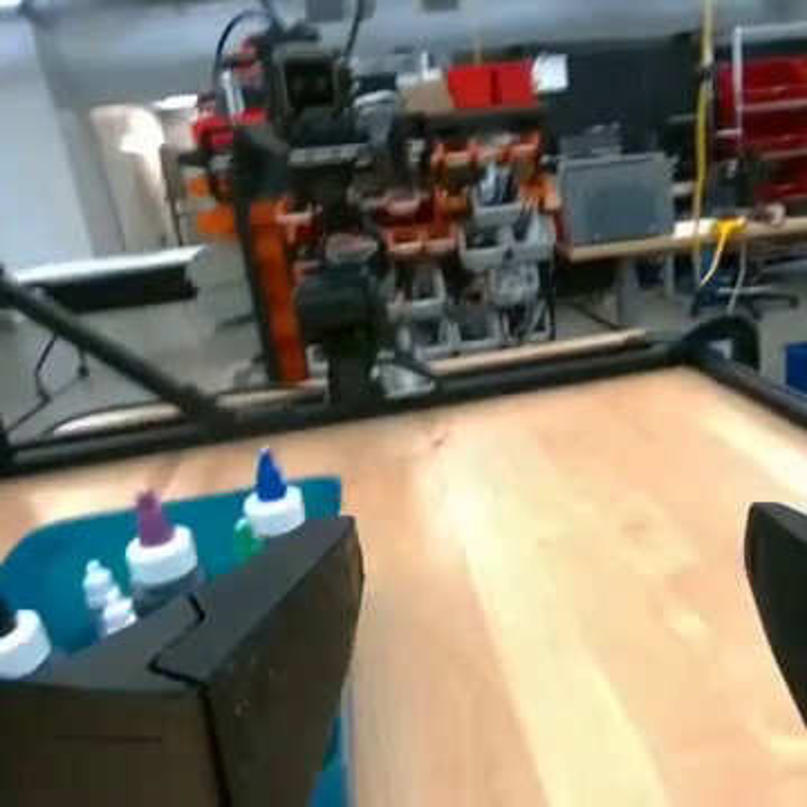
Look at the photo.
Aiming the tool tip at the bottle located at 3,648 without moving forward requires eighteen centimetres left and eleven centimetres down.
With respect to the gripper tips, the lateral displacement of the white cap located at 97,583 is twenty-four centimetres left.
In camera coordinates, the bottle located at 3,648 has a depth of twenty-five centimetres.
